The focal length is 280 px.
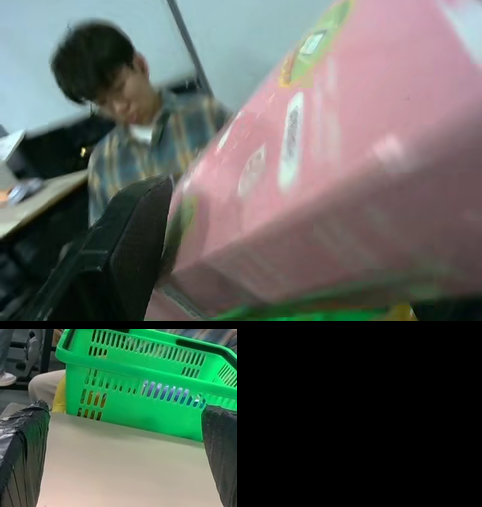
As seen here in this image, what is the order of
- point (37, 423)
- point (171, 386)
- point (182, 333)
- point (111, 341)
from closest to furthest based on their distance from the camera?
point (37, 423), point (171, 386), point (111, 341), point (182, 333)

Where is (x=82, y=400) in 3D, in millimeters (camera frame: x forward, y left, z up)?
(501, 65, 32)

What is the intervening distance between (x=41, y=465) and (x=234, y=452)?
60 millimetres

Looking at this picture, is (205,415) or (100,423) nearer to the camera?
(205,415)

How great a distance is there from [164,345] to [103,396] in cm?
30.7

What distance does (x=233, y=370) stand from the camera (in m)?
0.660

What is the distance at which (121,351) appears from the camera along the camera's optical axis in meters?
0.714

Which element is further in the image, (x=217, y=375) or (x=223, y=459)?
(x=217, y=375)

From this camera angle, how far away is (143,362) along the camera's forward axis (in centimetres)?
73.3

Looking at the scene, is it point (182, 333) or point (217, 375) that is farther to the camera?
point (182, 333)

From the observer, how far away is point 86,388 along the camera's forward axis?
19.03 inches

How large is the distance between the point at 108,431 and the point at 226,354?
41.7 centimetres

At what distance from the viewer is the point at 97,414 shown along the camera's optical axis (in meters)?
0.513

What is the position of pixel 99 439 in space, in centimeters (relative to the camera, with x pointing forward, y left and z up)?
(46.3, 3.2, -3.4)

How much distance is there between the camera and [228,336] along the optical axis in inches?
38.14

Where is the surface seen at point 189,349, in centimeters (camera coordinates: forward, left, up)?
(72.7, -18.5, 17.9)

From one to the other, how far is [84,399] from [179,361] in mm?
349

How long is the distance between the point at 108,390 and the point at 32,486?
1.341 ft

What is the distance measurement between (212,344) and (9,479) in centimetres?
75.3

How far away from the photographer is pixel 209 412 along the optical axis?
0.326 ft

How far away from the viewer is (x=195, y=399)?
489mm

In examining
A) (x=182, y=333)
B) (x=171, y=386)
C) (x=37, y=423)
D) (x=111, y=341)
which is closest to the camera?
(x=37, y=423)

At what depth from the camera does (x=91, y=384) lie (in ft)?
1.570
